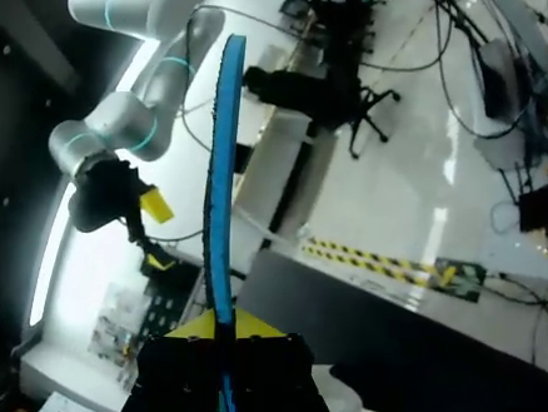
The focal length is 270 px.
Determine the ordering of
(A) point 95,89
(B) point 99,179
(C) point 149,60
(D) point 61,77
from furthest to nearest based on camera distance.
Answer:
(C) point 149,60 > (A) point 95,89 > (D) point 61,77 > (B) point 99,179

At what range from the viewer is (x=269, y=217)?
3350mm

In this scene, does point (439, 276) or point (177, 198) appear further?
point (177, 198)

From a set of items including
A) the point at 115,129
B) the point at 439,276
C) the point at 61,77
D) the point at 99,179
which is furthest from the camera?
the point at 61,77

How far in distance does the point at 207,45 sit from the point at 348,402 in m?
0.760

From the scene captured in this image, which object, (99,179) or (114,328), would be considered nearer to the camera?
(99,179)

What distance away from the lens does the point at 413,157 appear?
57.65 inches

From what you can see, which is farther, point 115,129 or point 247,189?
point 247,189

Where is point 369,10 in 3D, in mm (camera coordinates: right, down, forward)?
(1585, -2866, 2981)

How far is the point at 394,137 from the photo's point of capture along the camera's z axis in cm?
172.2

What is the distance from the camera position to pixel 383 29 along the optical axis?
240.9 centimetres

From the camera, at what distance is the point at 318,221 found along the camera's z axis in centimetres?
239.7

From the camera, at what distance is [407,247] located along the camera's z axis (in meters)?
1.251

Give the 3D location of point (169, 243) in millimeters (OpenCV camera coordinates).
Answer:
(-1212, 443, 2900)

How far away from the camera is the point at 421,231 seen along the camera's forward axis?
1204mm

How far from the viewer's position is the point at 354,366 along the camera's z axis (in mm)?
276

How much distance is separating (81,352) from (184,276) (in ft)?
7.020

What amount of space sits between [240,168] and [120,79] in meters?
1.786

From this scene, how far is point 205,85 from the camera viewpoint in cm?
312.9

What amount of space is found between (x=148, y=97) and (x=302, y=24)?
12.669 ft

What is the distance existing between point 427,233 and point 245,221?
7.795 ft

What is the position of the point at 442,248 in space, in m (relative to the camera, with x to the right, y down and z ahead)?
(0.779, 0.184, 1.022)

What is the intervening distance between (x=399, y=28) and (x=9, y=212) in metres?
4.936
